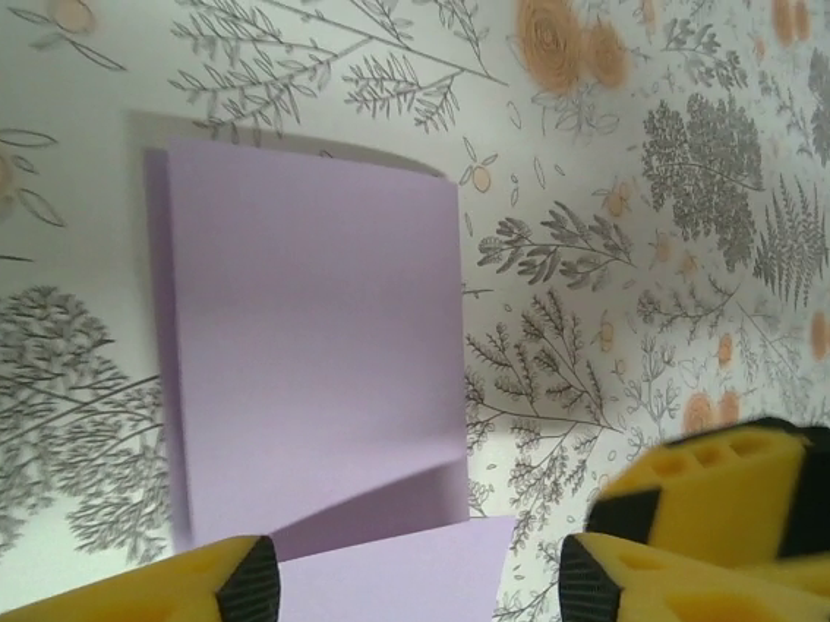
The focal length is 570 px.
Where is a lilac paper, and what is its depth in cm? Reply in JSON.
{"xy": [319, 264], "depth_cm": 16.7}
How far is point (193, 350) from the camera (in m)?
0.145
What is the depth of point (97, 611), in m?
0.071
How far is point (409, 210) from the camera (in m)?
0.188
